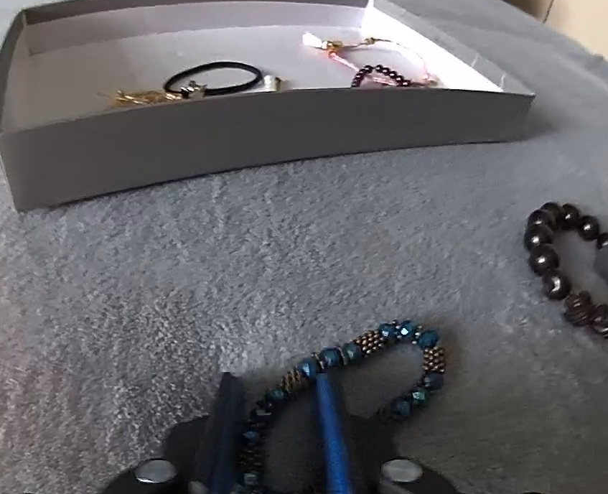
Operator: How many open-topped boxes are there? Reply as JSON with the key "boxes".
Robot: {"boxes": 1}
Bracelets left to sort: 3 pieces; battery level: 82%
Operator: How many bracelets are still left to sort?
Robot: 3 pieces
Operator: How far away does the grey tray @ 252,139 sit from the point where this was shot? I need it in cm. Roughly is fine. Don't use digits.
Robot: seventeen centimetres
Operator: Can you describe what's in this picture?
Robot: A gripper is positioned around a blue and bronze-toned beaded bracelet on a grey fabric surface, with a dark beaded bracelet to the right and a shallow grey box holding more jewelry behind.
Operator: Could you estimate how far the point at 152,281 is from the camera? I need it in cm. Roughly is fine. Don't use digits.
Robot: thirteen centimetres
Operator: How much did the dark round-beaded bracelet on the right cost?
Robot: I can't tell its price from the photo.
